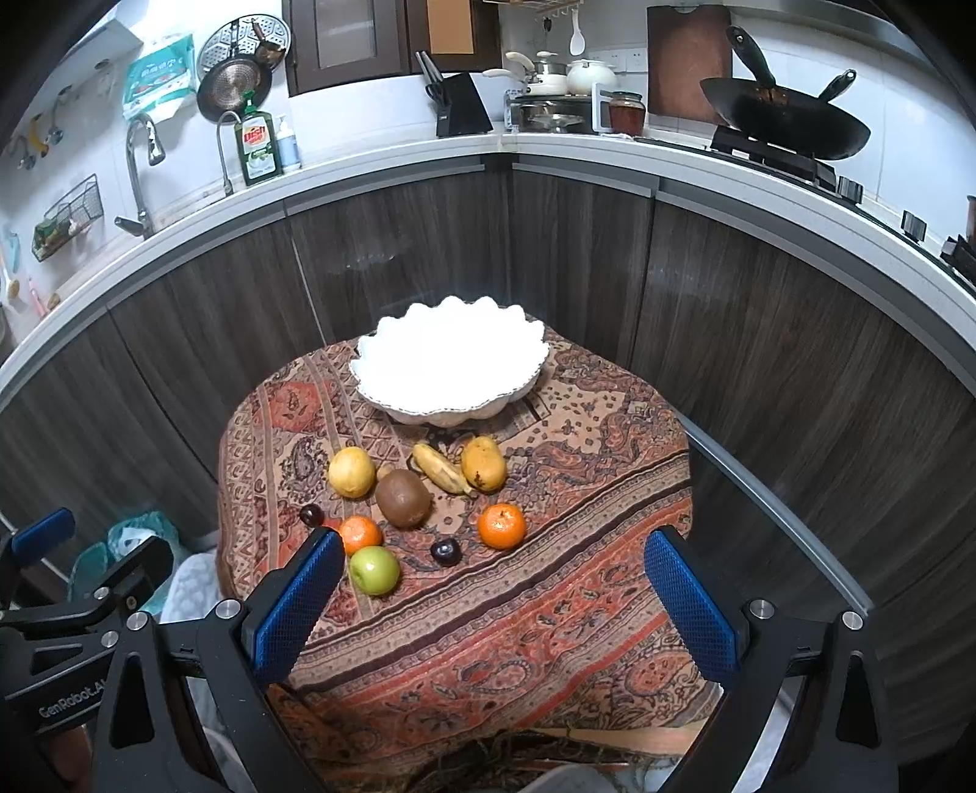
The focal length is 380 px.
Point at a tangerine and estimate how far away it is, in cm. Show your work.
Position in the image: (503, 521)
Edge pixels: (494, 504), (509, 549)
Span in pixels = sqrt((509 - 494)^2 + (549 - 504)^2) = 47 px
Physical span ≈ 4.7 cm
Depth = focal length * physical span / span in pixels = 380 * 4.7 / 47 = 38.0 cm
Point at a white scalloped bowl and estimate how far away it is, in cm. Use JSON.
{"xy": [445, 365], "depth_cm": 59.1}
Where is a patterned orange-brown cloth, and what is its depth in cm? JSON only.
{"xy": [421, 687], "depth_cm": 27.0}
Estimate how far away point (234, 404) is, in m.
0.666
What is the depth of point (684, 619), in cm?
7.8
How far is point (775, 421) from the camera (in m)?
0.393
